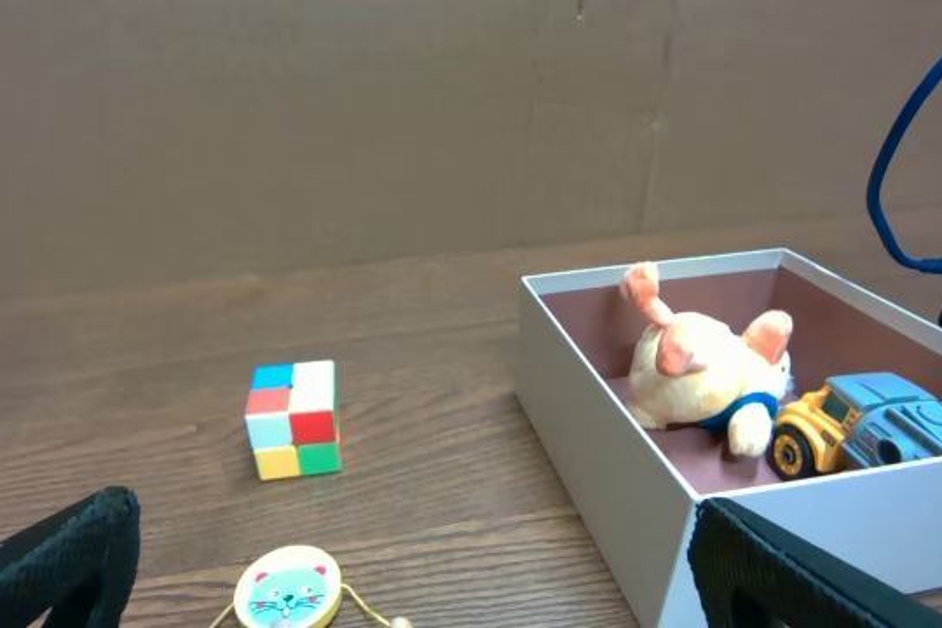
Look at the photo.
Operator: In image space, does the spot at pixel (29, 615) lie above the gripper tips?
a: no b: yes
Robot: a: no
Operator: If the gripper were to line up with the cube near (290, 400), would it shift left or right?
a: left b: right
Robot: a: left
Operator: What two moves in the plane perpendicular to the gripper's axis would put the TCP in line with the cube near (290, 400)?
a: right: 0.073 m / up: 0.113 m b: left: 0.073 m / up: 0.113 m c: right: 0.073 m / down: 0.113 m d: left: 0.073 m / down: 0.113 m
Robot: d: left: 0.073 m / down: 0.113 m
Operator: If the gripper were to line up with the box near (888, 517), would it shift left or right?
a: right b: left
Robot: a: right
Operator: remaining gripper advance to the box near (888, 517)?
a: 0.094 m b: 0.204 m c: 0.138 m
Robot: a: 0.094 m
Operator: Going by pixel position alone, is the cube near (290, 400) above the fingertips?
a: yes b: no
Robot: a: yes
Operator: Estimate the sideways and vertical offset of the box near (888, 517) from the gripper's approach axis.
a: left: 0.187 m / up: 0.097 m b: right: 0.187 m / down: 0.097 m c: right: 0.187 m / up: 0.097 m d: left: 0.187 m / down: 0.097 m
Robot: b: right: 0.187 m / down: 0.097 m
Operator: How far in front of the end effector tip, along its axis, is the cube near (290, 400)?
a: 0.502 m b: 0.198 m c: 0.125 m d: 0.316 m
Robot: b: 0.198 m
